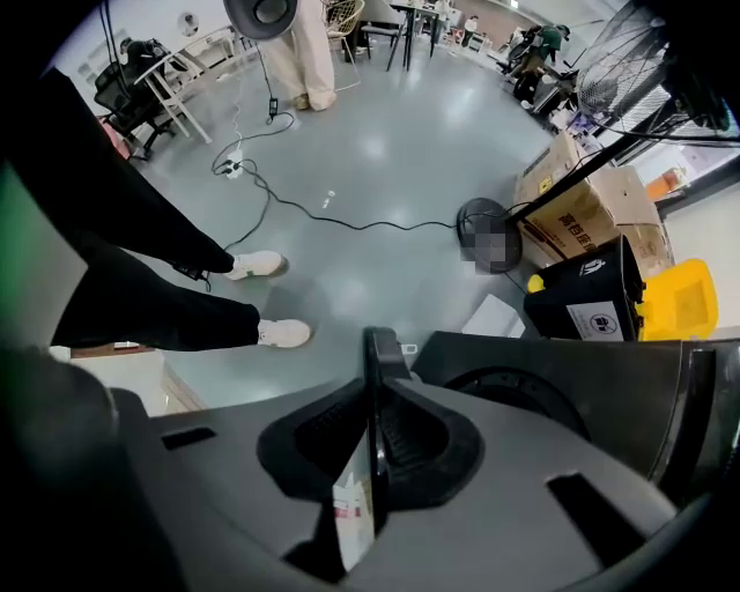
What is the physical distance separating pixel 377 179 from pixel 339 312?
26.95 inches

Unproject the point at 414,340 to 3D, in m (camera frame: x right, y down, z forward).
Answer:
(0.176, 0.193, 0.710)

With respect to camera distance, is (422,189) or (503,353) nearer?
(503,353)

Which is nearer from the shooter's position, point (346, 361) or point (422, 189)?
point (346, 361)

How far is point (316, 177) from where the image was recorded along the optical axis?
781mm

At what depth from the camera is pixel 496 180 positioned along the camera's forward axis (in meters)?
0.867

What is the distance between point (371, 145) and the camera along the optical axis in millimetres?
829

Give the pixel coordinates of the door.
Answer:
[622, 391]

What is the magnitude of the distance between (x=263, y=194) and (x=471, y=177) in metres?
1.175

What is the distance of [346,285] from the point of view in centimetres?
72.4

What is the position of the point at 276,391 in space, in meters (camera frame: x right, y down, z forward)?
(-0.409, 0.415, 0.641)

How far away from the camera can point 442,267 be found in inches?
29.96

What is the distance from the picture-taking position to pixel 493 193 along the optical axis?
2.780 feet

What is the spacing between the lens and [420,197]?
0.803 m

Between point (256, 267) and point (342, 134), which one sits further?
point (342, 134)

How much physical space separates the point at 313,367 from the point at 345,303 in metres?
0.294

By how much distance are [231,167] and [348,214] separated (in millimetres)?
805

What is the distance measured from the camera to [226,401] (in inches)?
24.07
